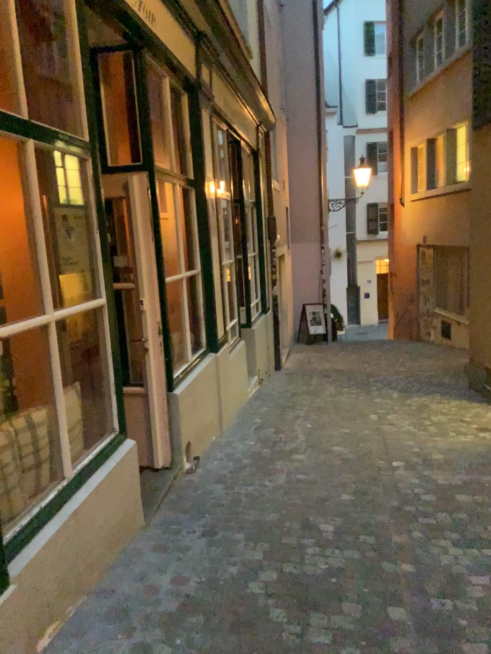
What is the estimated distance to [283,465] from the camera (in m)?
4.13

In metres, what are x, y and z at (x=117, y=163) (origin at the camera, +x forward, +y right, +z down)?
(3.28, -0.77, -0.95)

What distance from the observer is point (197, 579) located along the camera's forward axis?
2.50m

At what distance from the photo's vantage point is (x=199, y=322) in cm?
472

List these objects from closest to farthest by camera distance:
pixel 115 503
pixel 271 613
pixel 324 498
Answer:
1. pixel 271 613
2. pixel 115 503
3. pixel 324 498

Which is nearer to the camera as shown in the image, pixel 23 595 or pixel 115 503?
pixel 23 595

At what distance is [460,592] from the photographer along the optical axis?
7.89 feet

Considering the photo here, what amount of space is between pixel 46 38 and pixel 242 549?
2.69 metres

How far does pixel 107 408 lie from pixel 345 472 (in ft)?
6.26

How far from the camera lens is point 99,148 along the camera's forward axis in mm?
2867

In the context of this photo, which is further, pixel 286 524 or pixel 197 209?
pixel 197 209

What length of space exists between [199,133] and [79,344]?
284 centimetres

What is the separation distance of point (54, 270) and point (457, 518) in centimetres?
265

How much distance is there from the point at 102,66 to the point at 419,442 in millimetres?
3723

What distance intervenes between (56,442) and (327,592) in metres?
1.38

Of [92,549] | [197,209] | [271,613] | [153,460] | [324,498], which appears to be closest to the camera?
[271,613]

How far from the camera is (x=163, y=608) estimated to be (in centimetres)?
227

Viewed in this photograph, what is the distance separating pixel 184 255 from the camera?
4.47 m

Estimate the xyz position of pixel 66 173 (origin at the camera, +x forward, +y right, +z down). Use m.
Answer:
(2.57, -0.85, -0.70)

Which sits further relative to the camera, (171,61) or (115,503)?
(171,61)

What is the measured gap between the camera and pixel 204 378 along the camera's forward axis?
4438mm

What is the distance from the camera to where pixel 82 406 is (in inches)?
107

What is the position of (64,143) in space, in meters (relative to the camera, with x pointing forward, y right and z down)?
(2.34, -0.78, -0.77)
